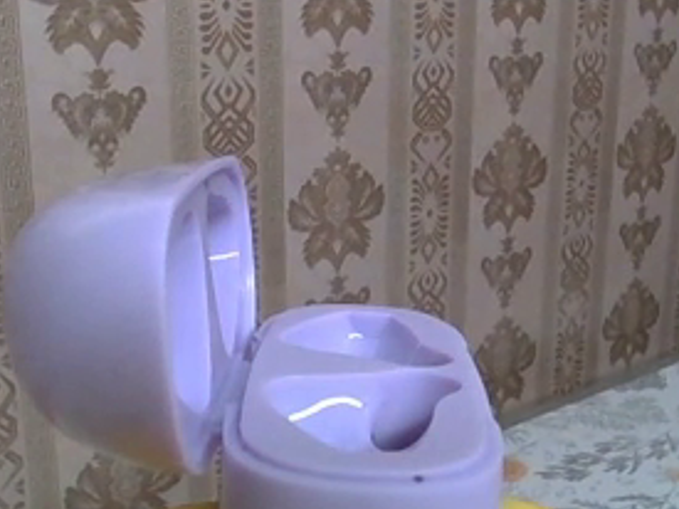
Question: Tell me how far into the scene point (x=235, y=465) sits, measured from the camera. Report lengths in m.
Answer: That's 0.066 metres.

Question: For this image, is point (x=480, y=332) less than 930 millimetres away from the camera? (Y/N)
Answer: Y

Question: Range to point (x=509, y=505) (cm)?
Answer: Estimated at 8.7 centimetres.

